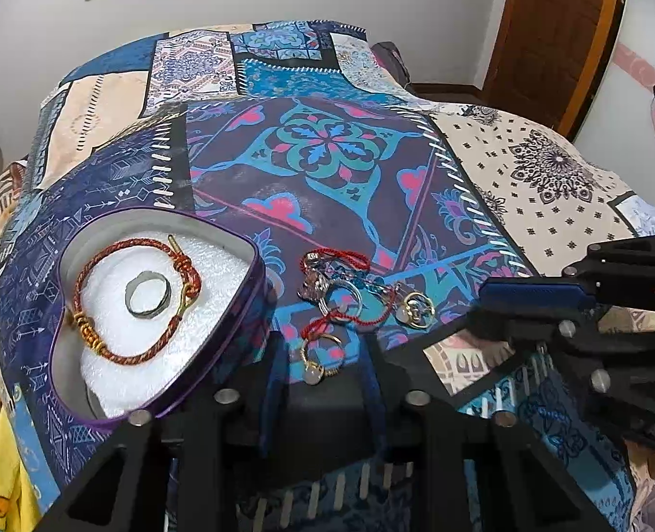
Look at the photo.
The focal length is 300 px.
depth to point column 280, row 253:
15.2 cm
extra depth of point column 391, row 68 over point column 159, row 401:
113.1 cm
farther-by point column 157, row 163 vs point column 122, row 336:
7.1 cm
closest between point column 246, row 343 and point column 459, row 152:
Point column 246, row 343
point column 280, row 253 to point column 459, row 152 dist:
17.4 cm
